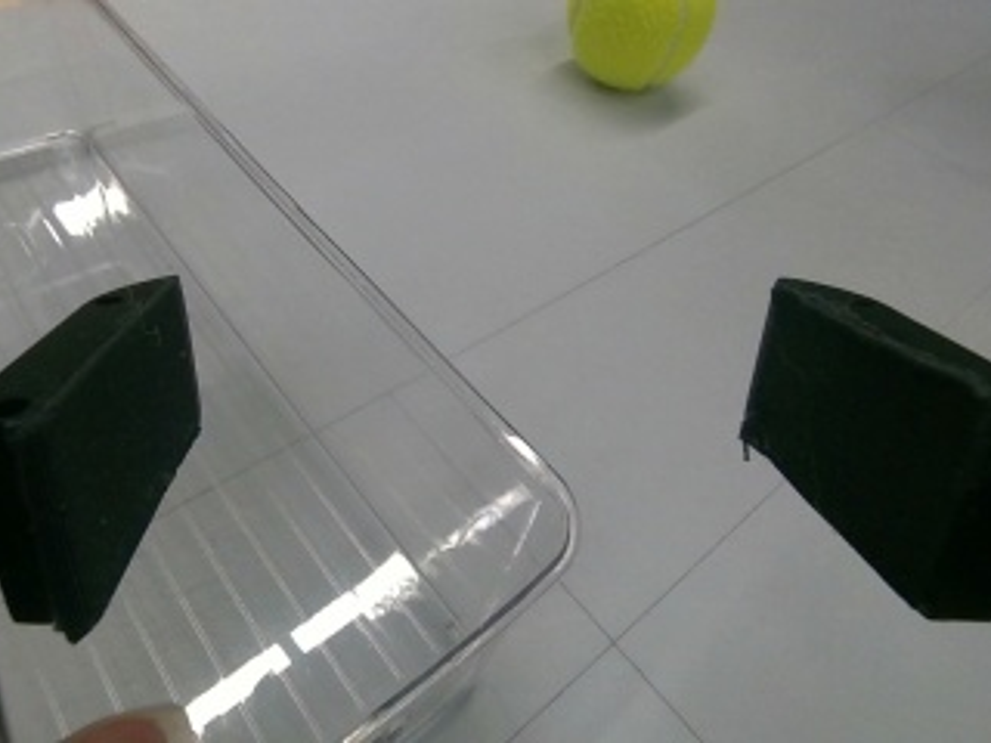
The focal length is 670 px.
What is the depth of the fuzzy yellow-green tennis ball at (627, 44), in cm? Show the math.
Physical size ≈ 5.7 cm
Opposite edges: (574, 44), (701, 44)
Size in pixels = 701 - 574 = 127 px
Distance from the camera = focal length × physical size / size in pixels = 670 × 5.7 / 127 = 30.1 cm
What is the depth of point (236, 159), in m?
0.145
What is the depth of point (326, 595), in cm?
16.0
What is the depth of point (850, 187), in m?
0.303
